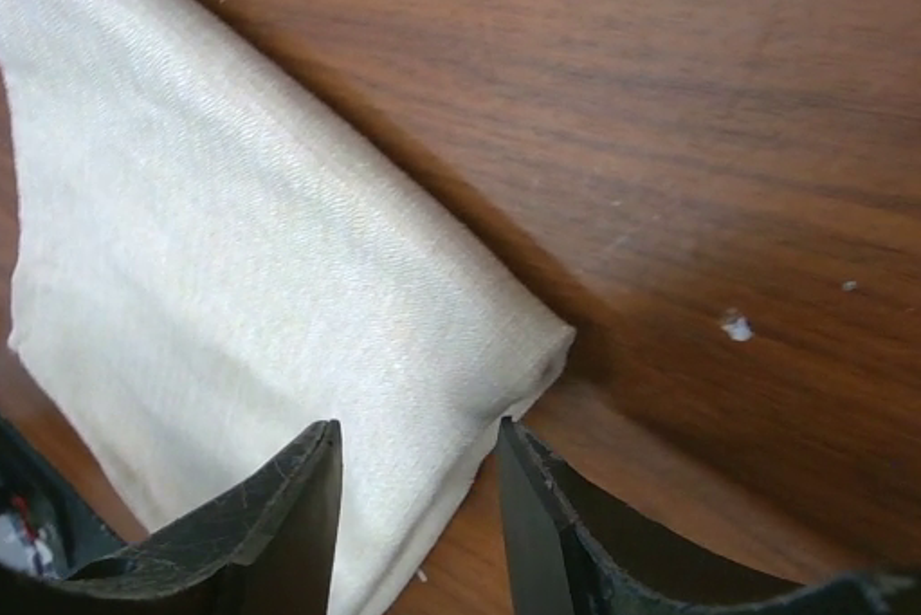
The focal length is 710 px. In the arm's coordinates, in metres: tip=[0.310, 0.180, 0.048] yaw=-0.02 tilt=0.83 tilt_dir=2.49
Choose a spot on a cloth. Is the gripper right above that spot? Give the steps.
Cloth: pixel (235, 276)
Where the gripper would land: (477, 400)
Error right in the image ≈ -0.111 m
Error up in the image ≈ 0.003 m
Image right, in the arm's axes = (cos(yaw), sin(yaw)) = (cos(-0.02), sin(-0.02)) = (1.000, -0.020)
Image up, in the arm's axes = (-sin(yaw), cos(yaw)) = (0.020, 1.000)
Move = error right × image right + error up × image up = -0.111 × (1.000, -0.020) + 0.003 × (0.020, 1.000) = (-0.111, 0.005) m
New position = tip + move = (0.310, 0.180) + (-0.111, 0.005) = (0.199, 0.185) m
Distance to move = √((-0.111)² + 0.005²) = 0.111 m
Lined up (within 0.02 m)? 0.111 ≥ 0.02, so no
